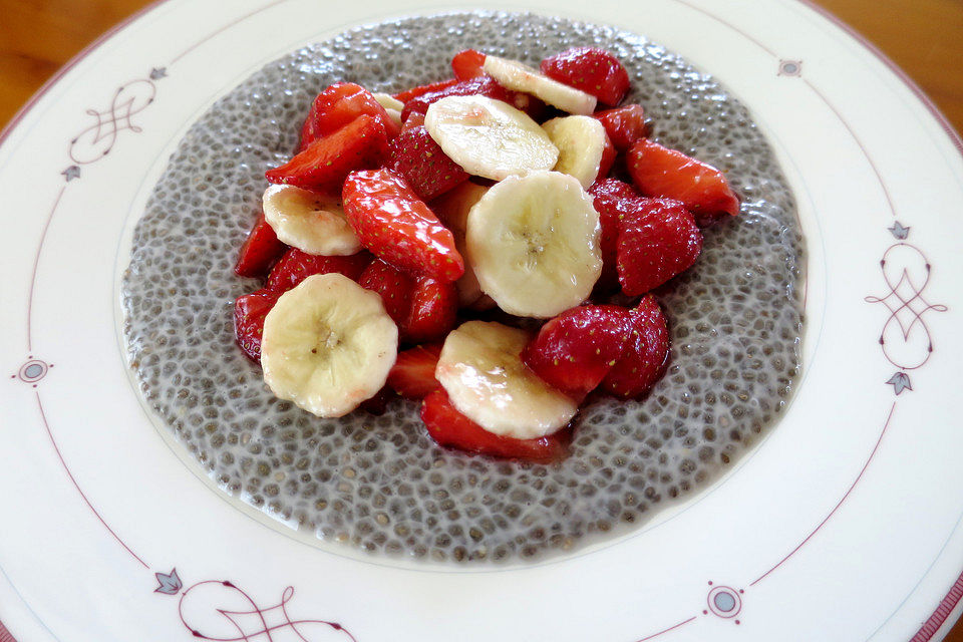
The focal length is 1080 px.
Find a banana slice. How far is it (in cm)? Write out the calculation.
Location: (535, 244)
Edge pixels: (530, 174), (541, 317)
Apparent size = sqrt((541 - 530)^2 + (317 - 174)^2) = 143 px
True size: about 3.3 cm
Distance = focal length * true size / apparent size = 1080 * 3.3 / 143 = 24.9 cm
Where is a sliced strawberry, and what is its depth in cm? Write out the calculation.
Location: (480, 437)
Edge pixels: (421, 415), (563, 456)
Apparent size = sqrt((563 - 421)^2 + (456 - 415)^2) = 148 px
True size: about 3.3 cm
Distance = focal length * true size / apparent size = 1080 * 3.3 / 148 = 24.1 cm
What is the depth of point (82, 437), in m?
0.25
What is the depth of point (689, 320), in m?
0.25
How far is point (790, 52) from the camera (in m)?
0.30
